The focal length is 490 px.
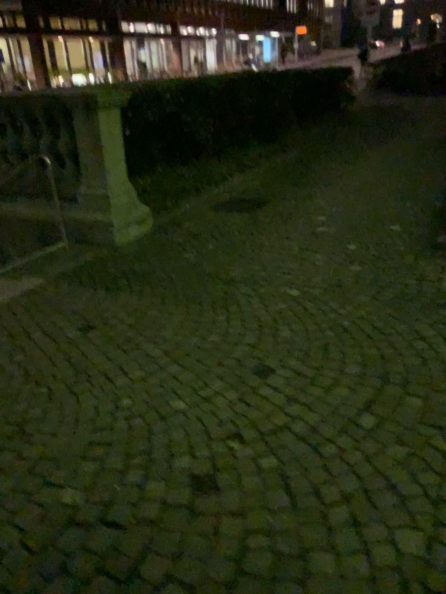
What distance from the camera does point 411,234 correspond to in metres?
4.61

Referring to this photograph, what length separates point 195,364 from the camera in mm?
2854

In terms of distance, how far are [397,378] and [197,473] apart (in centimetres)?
124

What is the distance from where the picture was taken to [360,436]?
2.22 metres

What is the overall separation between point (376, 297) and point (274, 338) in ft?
3.21

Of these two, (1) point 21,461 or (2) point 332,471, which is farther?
(1) point 21,461

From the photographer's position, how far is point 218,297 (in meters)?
3.74

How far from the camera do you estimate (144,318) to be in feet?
11.5

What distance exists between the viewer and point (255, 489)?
198cm

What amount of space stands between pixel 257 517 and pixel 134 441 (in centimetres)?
72

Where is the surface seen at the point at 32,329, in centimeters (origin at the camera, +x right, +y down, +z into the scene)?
(-130, 27, 338)

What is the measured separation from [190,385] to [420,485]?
1.21 meters

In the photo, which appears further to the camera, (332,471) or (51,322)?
(51,322)

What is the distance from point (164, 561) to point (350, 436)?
970 mm

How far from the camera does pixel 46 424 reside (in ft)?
7.93

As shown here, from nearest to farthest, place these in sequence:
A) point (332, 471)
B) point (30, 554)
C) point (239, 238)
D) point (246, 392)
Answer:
point (30, 554)
point (332, 471)
point (246, 392)
point (239, 238)

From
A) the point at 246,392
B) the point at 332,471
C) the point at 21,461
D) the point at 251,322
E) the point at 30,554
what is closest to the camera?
the point at 30,554

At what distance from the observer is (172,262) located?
445cm

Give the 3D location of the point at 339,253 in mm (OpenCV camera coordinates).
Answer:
(1026, -329, 4301)

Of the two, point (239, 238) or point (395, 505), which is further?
point (239, 238)

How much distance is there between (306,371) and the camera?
9.00ft

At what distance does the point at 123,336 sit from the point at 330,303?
4.83 feet

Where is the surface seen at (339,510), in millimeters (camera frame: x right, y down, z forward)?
(439, 826, 1843)
